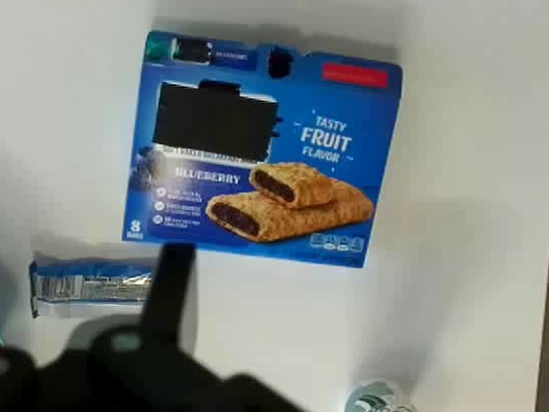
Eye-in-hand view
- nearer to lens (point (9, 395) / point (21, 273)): point (9, 395)
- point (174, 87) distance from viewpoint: 542 mm
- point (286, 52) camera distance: 558 mm
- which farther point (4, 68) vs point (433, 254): point (433, 254)
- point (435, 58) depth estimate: 602 mm
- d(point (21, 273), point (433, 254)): 355 mm
